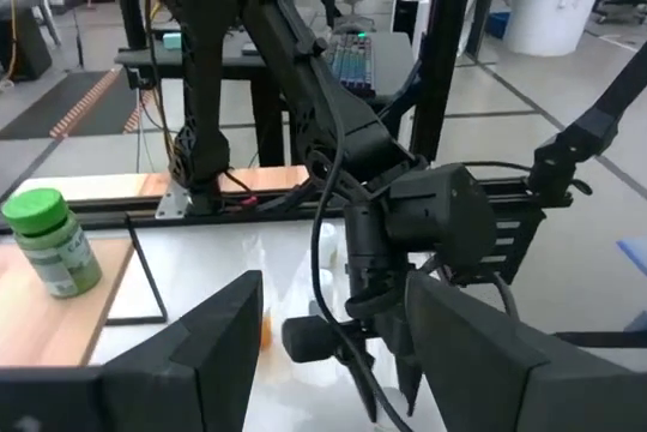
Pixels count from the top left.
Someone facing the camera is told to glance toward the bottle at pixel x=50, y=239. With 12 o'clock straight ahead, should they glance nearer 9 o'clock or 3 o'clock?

3 o'clock

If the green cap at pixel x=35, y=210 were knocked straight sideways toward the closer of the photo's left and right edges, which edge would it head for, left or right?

left

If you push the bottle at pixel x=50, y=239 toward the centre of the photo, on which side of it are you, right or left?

left

